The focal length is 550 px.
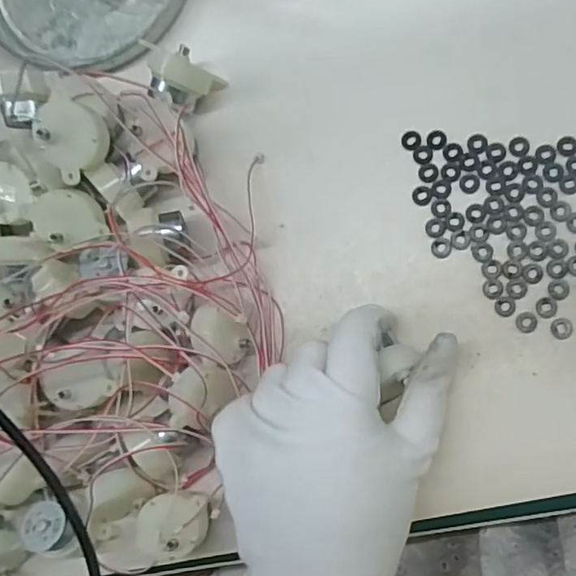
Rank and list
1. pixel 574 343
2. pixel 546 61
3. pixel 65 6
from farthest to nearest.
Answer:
1. pixel 65 6
2. pixel 546 61
3. pixel 574 343

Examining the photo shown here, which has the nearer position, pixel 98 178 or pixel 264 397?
pixel 264 397

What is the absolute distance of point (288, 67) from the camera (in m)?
0.32

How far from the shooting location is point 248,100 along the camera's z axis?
328 millimetres

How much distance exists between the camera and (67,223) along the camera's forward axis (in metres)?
0.32

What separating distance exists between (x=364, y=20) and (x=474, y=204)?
121mm

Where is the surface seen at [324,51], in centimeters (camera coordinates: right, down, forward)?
(2.3, -13.1, 32.0)

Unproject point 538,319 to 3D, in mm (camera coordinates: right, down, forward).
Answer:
(127, 16, 262)

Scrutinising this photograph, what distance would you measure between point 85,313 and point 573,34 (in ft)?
0.98

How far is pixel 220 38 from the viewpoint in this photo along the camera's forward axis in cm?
33.4

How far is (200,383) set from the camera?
27.9 cm

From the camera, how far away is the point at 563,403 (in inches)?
9.94

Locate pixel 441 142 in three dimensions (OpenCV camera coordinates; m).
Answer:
(0.083, -0.077, 0.291)

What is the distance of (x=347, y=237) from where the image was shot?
11.81 inches

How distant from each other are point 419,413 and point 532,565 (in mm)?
125

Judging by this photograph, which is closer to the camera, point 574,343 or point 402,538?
point 402,538

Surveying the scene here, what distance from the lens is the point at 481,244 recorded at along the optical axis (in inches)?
10.90

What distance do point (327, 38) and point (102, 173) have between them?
14.1cm

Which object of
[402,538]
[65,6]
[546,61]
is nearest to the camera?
[402,538]

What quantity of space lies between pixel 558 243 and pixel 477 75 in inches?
3.94

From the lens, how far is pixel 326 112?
31.6cm

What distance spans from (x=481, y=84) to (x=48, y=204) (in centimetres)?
23.4

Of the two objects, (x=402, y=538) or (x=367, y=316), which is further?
(x=367, y=316)
